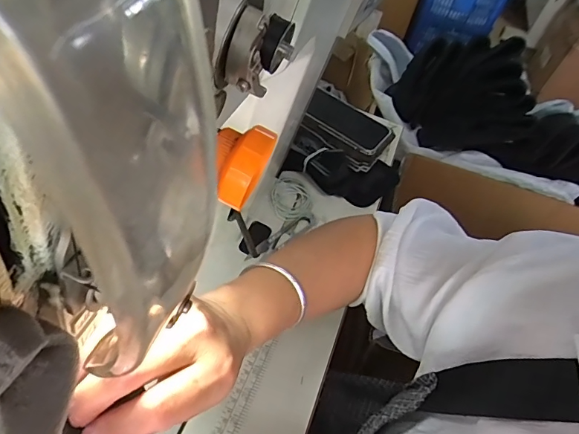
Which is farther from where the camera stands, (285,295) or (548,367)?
(285,295)

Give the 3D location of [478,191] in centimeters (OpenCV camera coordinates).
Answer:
(42.9, -5.8, 96.7)

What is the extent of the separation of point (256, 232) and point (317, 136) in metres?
0.19

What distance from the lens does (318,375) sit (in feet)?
1.45

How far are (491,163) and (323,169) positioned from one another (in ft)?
1.70

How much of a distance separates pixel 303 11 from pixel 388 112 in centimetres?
89.6

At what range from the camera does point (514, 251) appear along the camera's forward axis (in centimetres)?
30.4

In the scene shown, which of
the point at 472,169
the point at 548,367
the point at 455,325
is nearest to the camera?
the point at 548,367

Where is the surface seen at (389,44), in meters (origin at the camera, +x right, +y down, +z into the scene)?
(0.271, -0.465, 1.149)

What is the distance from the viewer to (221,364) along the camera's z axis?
23.1 centimetres

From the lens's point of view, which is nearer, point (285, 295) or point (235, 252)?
point (285, 295)

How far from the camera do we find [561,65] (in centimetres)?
222.4

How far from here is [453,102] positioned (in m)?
1.00

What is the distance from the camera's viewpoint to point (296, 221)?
0.57 m

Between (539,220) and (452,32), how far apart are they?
174.9 centimetres

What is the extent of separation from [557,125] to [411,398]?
917 mm

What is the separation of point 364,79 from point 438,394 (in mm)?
1136

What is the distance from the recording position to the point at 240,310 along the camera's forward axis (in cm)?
31.3

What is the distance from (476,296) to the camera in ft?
0.98

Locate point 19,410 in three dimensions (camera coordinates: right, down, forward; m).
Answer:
(-0.071, 0.051, 0.112)

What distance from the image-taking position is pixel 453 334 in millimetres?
317

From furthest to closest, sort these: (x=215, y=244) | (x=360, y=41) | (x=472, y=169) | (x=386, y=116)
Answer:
(x=360, y=41)
(x=386, y=116)
(x=472, y=169)
(x=215, y=244)

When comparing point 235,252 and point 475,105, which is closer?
point 235,252
